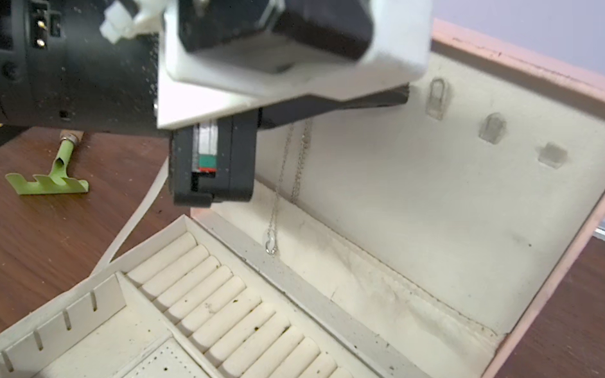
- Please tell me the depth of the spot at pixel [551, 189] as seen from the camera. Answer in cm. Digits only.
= 20.2
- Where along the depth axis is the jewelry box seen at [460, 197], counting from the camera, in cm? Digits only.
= 22.5
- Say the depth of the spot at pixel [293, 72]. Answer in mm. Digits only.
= 99
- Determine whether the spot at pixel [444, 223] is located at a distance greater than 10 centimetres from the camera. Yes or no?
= yes
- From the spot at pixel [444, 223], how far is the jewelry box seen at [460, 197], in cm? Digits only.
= 1.7
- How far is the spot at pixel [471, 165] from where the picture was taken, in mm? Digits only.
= 217
